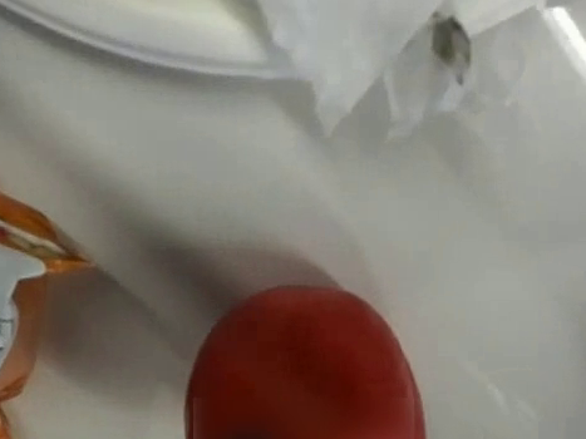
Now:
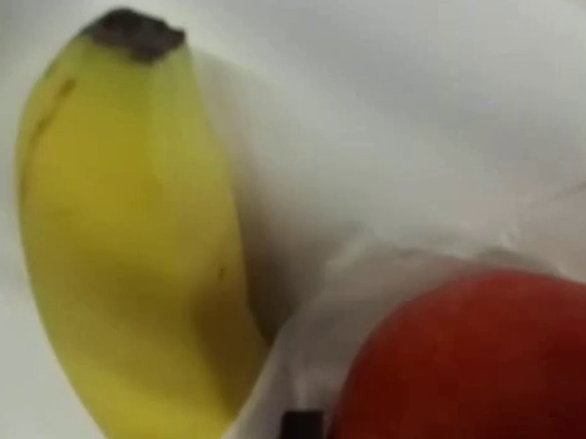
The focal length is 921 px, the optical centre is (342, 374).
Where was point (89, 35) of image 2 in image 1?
out of view
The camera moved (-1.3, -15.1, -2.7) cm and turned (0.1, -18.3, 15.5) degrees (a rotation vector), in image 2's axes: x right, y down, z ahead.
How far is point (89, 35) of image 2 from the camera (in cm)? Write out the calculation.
In image 1: out of view, so can't triangulate
Estimated depth ≈ 12.4 cm
